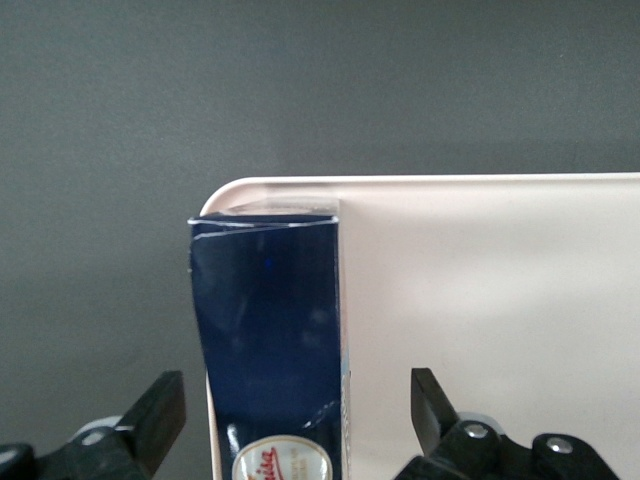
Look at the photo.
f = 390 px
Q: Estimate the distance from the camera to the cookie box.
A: 14.3 centimetres
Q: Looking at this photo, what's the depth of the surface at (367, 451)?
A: 24.7 centimetres
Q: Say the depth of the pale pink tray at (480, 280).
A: 22.7 centimetres
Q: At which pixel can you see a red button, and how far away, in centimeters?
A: I don't see the red button anywhere in the frame.
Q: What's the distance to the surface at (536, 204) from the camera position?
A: 21.9 centimetres
